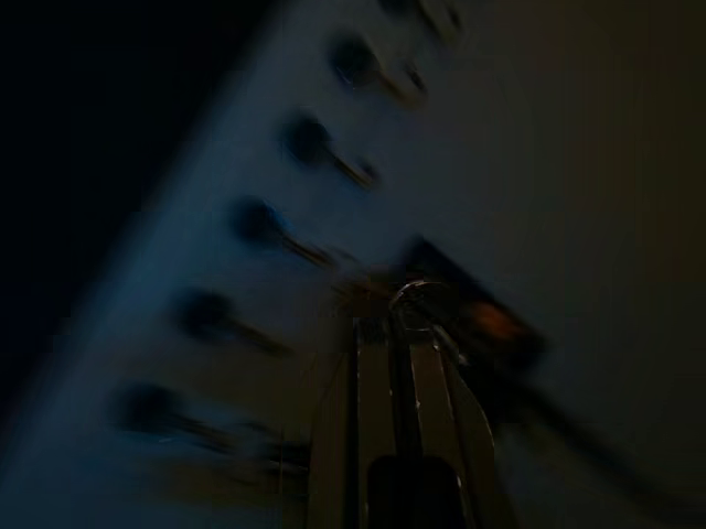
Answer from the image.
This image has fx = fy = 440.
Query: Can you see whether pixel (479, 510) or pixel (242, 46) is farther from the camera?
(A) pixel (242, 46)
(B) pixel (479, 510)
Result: A
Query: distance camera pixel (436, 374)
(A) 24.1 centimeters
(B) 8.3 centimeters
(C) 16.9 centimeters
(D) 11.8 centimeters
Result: B
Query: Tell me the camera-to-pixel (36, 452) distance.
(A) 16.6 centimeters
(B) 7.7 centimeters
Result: A
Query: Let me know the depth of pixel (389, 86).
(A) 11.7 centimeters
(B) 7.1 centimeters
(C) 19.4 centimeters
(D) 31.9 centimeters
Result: C
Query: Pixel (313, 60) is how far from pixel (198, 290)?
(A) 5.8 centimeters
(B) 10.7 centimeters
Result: B
